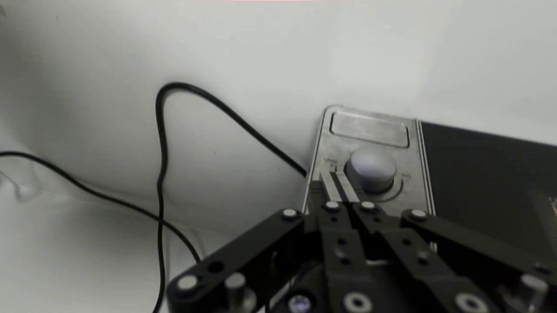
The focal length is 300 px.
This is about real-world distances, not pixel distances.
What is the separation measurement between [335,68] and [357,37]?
0.099 feet

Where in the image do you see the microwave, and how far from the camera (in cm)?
[482, 182], 20.4 cm

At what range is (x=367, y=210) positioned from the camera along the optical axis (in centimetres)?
12.5

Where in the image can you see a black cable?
(163,143)

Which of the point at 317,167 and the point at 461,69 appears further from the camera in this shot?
the point at 461,69

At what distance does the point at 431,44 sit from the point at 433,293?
0.661 ft

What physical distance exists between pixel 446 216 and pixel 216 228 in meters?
0.379

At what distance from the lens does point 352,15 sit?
218 millimetres

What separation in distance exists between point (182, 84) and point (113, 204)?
0.342 meters

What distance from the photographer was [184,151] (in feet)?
1.230

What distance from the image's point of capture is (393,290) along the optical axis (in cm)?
8.6

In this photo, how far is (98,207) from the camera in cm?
54.2

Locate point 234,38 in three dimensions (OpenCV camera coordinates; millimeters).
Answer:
(-33, -100, 252)

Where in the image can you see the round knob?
(371, 169)

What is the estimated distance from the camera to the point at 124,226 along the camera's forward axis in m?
0.516

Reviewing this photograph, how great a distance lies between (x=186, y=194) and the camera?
443 mm

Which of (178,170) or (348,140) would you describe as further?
(178,170)

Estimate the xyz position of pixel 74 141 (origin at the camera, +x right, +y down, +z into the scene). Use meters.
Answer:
(-0.281, -0.020, 0.420)

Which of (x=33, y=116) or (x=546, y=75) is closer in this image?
(x=546, y=75)

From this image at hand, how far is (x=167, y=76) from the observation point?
29.9 centimetres
